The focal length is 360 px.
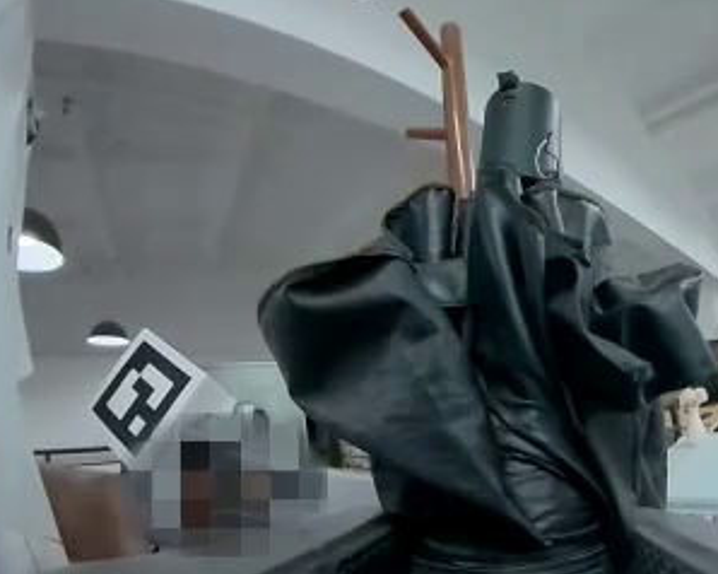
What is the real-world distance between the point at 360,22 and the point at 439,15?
2.431 feet

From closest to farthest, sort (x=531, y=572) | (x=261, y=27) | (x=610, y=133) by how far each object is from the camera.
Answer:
(x=531, y=572)
(x=261, y=27)
(x=610, y=133)

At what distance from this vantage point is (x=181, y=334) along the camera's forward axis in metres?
5.225

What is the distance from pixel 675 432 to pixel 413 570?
8.586ft

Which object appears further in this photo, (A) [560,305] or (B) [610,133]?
(B) [610,133]

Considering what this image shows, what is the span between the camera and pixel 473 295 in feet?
0.311

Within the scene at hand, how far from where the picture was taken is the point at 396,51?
1.230 meters

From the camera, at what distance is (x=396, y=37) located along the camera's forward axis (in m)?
1.260

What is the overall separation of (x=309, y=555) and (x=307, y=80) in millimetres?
1339

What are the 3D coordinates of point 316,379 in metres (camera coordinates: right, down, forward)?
(-0.011, 0.023, 0.095)

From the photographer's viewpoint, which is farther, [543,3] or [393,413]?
[543,3]

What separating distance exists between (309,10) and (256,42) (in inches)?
8.23

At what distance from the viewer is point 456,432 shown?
0.082m

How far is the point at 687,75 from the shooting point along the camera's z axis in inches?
82.24

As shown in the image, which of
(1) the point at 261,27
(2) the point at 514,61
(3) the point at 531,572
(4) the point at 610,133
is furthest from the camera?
(4) the point at 610,133

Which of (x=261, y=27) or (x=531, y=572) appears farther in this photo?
(x=261, y=27)

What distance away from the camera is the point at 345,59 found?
43.50 inches

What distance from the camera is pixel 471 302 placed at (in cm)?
9.5

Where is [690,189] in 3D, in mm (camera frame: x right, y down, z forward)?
(3990, -1414, 3239)

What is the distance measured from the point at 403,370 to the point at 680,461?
5.791 ft

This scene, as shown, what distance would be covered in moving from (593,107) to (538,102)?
9.573ft

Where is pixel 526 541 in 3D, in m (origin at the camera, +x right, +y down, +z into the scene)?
(0.038, 0.066, 0.073)

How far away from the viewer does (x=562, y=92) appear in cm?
199.5
